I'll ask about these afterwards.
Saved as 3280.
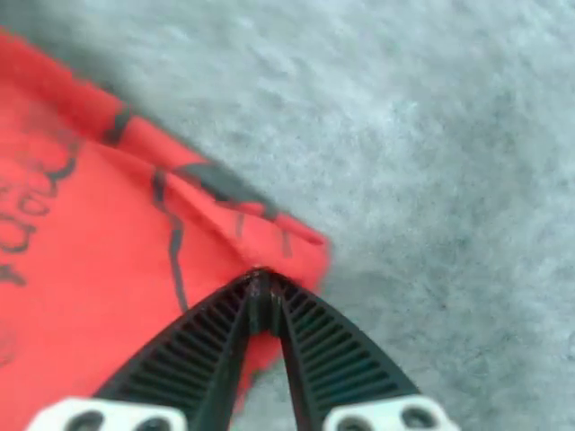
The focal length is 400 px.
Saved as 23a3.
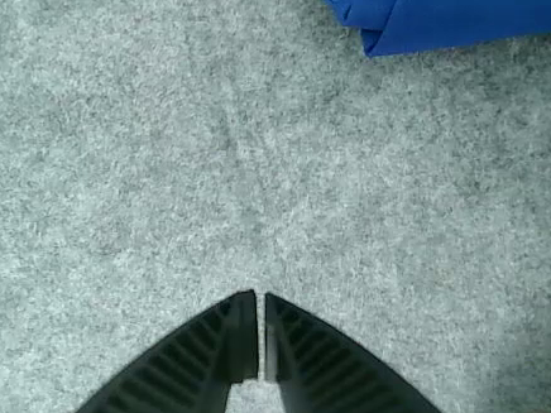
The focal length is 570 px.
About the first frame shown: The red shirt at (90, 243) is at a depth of 11.7 centimeters.
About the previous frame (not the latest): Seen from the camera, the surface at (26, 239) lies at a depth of 11.4 centimeters.
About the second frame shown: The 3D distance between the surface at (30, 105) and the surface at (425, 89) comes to 15.5 centimeters.
